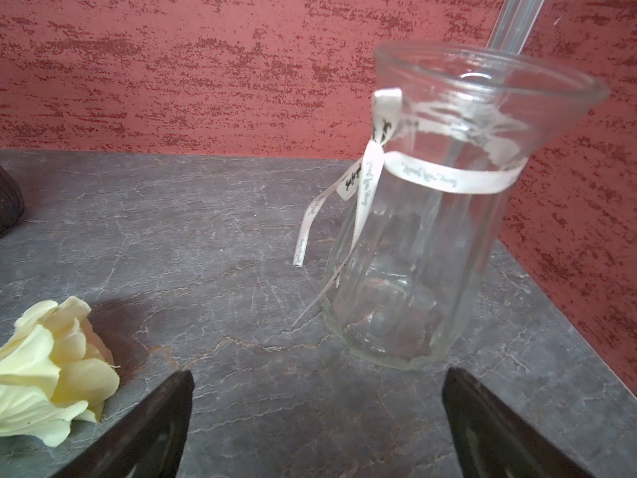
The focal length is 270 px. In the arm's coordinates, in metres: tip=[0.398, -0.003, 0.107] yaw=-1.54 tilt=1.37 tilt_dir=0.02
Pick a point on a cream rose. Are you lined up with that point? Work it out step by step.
Cream rose: pixel (40, 368)
Going straight down, the gripper lands at: (307, 468)
Gap right in the image ≈ -0.131 m
Gap up in the image ≈ 0.020 m
Image right, in the arm's axes = (cos(yaw), sin(yaw)) = (cos(-1.54), sin(-1.54)) = (0.031, -1.000)
Image up, in the arm's axes = (-sin(yaw), cos(yaw)) = (1.000, 0.031)
Move = gap right × image right + gap up × image up = -0.131 × (0.031, -1.000) + 0.020 × (1.000, 0.031) = (0.016, 0.132) m
New position = tip + move = (0.398, -0.003) + (0.016, 0.132) = (0.414, 0.129) m
Distance to move = √(0.016² + 0.132²) = 0.133 m
Lined up (within 0.02 m)? 0.133 ≥ 0.02, so no
